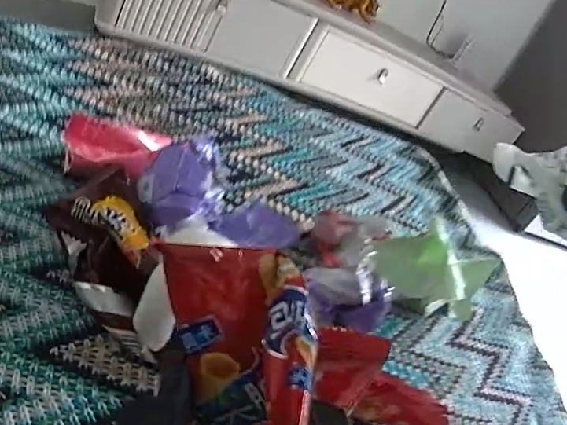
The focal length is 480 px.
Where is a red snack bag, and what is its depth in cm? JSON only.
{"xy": [241, 316], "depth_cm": 11.0}
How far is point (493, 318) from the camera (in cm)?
34.3
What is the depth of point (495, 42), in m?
1.897
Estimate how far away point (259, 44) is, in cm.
142.9
